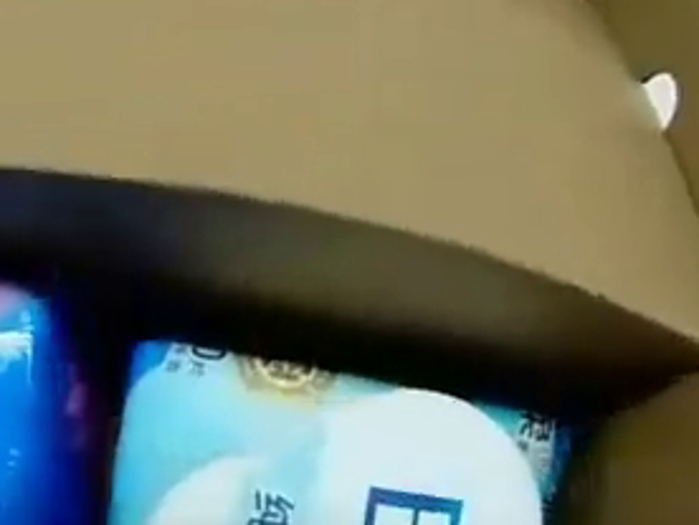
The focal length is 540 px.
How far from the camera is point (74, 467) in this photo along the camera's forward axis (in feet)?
0.280

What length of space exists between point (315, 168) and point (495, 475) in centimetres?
6.0

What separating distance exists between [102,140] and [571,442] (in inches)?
4.21

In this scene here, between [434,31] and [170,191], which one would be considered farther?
[434,31]

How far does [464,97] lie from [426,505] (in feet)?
0.250

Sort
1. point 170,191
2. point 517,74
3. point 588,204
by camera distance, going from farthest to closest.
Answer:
point 517,74 > point 588,204 > point 170,191

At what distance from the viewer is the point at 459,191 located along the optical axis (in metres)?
0.083

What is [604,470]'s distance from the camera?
0.324 ft

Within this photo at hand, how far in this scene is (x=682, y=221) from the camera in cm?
10.2

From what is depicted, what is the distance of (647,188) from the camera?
0.104 m

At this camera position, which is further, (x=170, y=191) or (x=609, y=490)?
(x=609, y=490)

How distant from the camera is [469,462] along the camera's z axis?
3.44 inches

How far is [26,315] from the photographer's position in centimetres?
8.6

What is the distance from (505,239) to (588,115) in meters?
0.058

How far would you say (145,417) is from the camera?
85 millimetres

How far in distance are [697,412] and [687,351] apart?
0.011m

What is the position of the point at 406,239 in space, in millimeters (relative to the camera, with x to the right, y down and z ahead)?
(8, -3, 76)

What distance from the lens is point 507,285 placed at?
8.1 cm

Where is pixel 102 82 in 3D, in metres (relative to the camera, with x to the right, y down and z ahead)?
(-0.040, -0.033, 0.082)

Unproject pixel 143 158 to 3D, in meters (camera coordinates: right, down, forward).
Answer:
(-0.029, -0.016, 0.073)

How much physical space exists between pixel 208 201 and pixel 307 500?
1.95 inches

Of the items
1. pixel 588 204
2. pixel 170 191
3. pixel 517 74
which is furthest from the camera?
pixel 517 74
